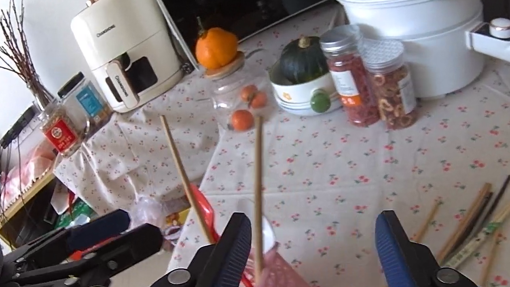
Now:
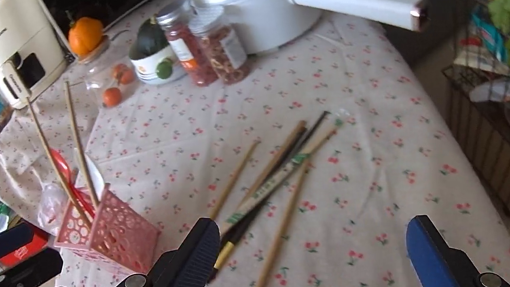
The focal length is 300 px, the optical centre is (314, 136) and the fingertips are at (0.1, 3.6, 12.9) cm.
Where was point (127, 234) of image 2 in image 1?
out of view
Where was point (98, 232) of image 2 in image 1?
out of view
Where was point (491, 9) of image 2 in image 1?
out of view
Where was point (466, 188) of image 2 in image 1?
out of view
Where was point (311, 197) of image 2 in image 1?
[503, 271]
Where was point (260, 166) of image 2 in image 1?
[445, 232]
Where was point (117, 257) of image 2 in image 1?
out of view
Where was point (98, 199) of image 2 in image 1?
[264, 262]
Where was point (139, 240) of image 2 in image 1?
out of view
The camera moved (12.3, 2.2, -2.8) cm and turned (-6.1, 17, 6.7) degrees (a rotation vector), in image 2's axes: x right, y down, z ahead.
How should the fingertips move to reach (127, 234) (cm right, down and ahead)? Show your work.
In image 1: out of view, so can't triangulate
Depth: about 26.9 cm
Right of the camera: about -20.5 cm
Down from the camera: about 10.7 cm
From the fingertips = (right, down, depth) - fingertips = (-20.5, 10.7, 26.9) - (0.1, 3.6, 12.9) = (-20.6, 7.1, 14.0) cm
Between the fingers? no
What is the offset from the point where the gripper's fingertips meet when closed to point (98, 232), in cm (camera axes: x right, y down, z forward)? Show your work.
In image 1: out of view, so can't triangulate
Depth: about 22.6 cm
Right of the camera: about -21.1 cm
Down from the camera: about 9.3 cm
From the fingertips = (right, down, depth) - fingertips = (-21.1, 9.3, 22.6) - (0.1, 3.6, 12.9) = (-21.2, 5.7, 9.7) cm
Between the fingers? no
